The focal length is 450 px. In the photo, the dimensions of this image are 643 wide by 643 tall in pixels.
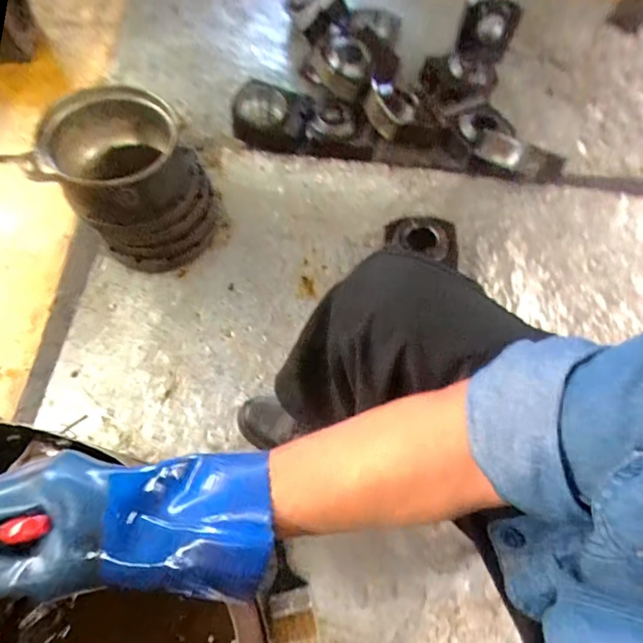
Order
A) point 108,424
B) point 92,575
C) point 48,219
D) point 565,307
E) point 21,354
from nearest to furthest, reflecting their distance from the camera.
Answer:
point 92,575 → point 108,424 → point 21,354 → point 565,307 → point 48,219

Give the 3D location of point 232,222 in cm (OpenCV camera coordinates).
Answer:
(-21.8, -24.1, 110.7)

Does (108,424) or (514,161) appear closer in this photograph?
(108,424)

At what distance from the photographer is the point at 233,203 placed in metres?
1.14

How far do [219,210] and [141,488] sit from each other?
2.801ft

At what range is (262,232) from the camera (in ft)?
3.67

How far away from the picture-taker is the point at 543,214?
1158 millimetres

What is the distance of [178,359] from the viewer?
3.060ft

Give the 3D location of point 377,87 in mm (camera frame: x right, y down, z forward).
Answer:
(149, -628, 1213)

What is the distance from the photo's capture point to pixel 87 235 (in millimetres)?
1010

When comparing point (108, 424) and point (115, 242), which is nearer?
point (108, 424)

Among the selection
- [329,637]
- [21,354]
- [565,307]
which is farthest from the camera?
[565,307]

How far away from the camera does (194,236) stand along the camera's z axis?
3.345ft

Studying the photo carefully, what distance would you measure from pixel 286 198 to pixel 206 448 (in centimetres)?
63.2

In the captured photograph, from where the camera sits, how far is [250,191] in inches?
45.54

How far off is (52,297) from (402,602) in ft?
3.02

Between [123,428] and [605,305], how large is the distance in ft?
3.58

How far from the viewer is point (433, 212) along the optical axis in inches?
49.52

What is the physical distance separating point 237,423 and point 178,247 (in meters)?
0.42

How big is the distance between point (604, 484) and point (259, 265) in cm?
91.9

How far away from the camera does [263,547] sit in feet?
0.96

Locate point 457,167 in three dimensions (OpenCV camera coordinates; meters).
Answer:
(0.394, -0.446, 1.312)

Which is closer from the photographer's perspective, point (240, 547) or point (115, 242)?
point (240, 547)
